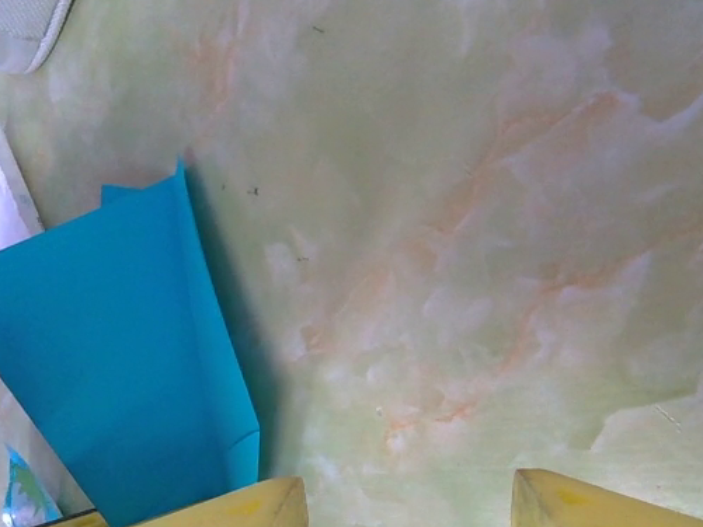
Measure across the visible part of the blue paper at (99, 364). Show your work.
True size ≈ 7.1 cm
Opposite edges: (14, 394), (223, 323)
Size in pixels = sqrt((223 - 14)^2 + (394 - 323)^2) = 221 px
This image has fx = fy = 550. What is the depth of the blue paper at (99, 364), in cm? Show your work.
Depth = focal length * true size / size in pixels = 550 * 7.1 / 221 = 17.7 cm
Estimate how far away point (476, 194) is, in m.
0.129
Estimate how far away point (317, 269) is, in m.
0.164
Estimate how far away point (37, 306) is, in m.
0.179
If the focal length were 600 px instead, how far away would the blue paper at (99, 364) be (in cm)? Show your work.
Depth = focal length * true size / size in pixels = 600 * 7.1 / 221 = 19.3 cm
